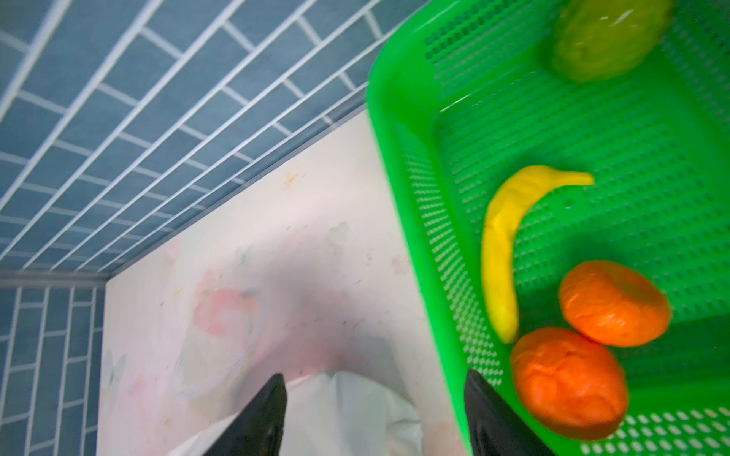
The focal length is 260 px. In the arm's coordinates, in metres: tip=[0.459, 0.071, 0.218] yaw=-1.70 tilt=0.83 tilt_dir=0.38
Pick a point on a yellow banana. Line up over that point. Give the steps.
Yellow banana: pixel (538, 179)
Going straight down, the gripper lands at: (437, 343)
Offset right in the picture ≈ 0.083 m
Offset up in the picture ≈ 0.127 m
Picture right, in the arm's axes = (cos(yaw), sin(yaw)) = (cos(-1.70), sin(-1.70)) = (-0.129, -0.992)
Picture up, in the arm's axes = (-sin(yaw), cos(yaw)) = (0.992, -0.129)
Move = offset right × picture right + offset up × picture up = 0.083 × (-0.129, -0.992) + 0.127 × (0.992, -0.129) = (0.115, -0.099) m
New position = tip + move = (0.459, 0.071) + (0.115, -0.099) = (0.574, -0.028) m
Distance to move = √(0.115² + (-0.099)²) = 0.152 m
Lined up before the move (within 0.02 m)? 0.152 ≥ 0.02, so no
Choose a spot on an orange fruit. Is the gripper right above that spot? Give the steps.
Orange fruit: pixel (614, 306)
Going straight down, the gripper lands at: (437, 343)
Offset right in the picture ≈ 0.112 m
Offset up in the picture ≈ 0.024 m
Picture right, in the arm's axes = (cos(yaw), sin(yaw)) = (cos(-1.70), sin(-1.70)) = (-0.129, -0.992)
Picture up, in the arm's axes = (-sin(yaw), cos(yaw)) = (0.992, -0.129)
Move = offset right × picture right + offset up × picture up = 0.112 × (-0.129, -0.992) + 0.024 × (0.992, -0.129) = (0.009, -0.114) m
New position = tip + move = (0.459, 0.071) + (0.009, -0.114) = (0.468, -0.043) m
Distance to move = √(0.009² + (-0.114)²) = 0.114 m
Lined up (within 0.02 m)? 0.114 ≥ 0.02, so no
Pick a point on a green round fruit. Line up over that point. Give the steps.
Green round fruit: pixel (607, 32)
Going straight down, the gripper lands at: (437, 343)
Offset right in the picture ≈ 0.136 m
Offset up in the picture ≈ 0.213 m
Picture right, in the arm's axes = (cos(yaw), sin(yaw)) = (cos(-1.70), sin(-1.70)) = (-0.129, -0.992)
Picture up, in the arm's axes = (-sin(yaw), cos(yaw)) = (0.992, -0.129)
Move = offset right × picture right + offset up × picture up = 0.136 × (-0.129, -0.992) + 0.213 × (0.992, -0.129) = (0.194, -0.162) m
New position = tip + move = (0.459, 0.071) + (0.194, -0.162) = (0.653, -0.091) m
Distance to move = √(0.194² + (-0.162)²) = 0.253 m
Lined up before the move (within 0.02 m)? 0.253 ≥ 0.02, so no
